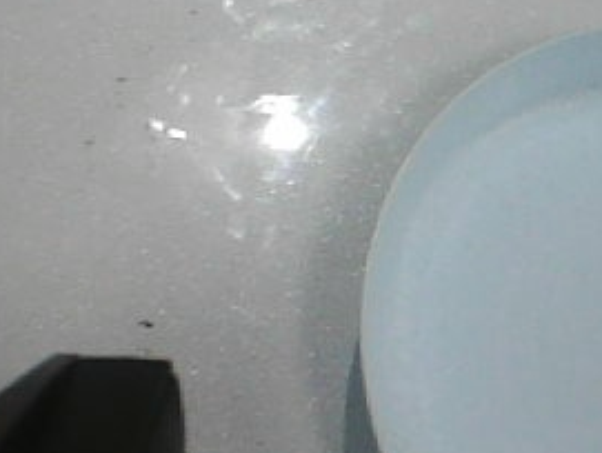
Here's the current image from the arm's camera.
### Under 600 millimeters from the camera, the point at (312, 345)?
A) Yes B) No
A) Yes

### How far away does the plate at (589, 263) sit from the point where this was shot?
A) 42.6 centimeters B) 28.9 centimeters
B) 28.9 centimeters

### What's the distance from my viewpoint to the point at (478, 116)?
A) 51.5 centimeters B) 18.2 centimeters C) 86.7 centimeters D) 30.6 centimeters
D) 30.6 centimeters

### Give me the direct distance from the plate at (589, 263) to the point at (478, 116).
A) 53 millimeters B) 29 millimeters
A) 53 millimeters

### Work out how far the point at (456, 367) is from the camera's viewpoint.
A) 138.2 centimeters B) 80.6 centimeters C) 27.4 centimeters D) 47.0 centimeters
C) 27.4 centimeters

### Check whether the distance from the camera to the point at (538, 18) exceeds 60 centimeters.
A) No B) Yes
A) No

